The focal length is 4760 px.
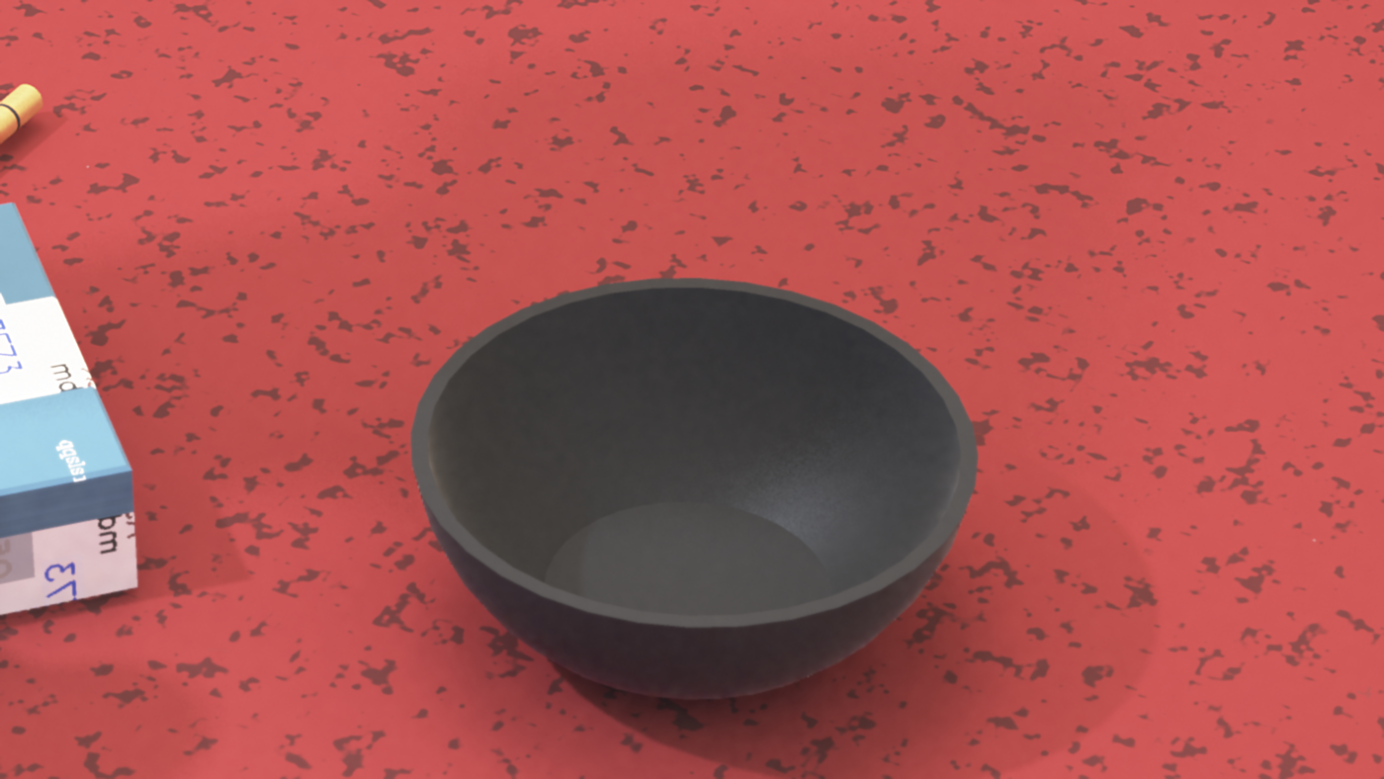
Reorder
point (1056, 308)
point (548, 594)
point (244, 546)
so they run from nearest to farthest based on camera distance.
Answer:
point (548, 594) < point (244, 546) < point (1056, 308)

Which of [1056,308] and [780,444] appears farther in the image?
[1056,308]

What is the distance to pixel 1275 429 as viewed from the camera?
2.944 ft

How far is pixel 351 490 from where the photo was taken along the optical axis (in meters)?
0.873

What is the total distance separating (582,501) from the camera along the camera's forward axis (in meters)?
0.862

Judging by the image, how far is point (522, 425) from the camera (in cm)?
85.7

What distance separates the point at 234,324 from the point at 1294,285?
0.681 ft

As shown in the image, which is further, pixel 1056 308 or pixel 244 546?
pixel 1056 308

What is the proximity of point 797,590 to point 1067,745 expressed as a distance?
58 millimetres

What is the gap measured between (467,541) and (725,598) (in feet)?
0.204

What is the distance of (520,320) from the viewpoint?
2.800 feet

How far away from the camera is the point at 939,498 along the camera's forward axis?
2.737ft

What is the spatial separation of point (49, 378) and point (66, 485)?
3.0cm

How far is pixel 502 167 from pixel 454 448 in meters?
0.130

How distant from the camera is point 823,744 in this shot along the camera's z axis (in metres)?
0.822

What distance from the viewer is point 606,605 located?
79.1cm

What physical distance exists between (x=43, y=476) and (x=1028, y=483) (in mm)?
183

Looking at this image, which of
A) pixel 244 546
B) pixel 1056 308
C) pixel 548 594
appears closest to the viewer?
pixel 548 594

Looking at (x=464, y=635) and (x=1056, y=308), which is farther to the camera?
(x=1056, y=308)

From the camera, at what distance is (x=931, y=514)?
2.741ft

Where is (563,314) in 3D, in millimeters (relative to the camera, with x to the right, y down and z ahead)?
(-23, -13, 859)

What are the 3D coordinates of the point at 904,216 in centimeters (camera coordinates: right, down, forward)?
(4.2, -3.5, 94.9)

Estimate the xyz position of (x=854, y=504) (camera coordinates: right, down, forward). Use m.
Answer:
(0.029, 0.021, 0.856)
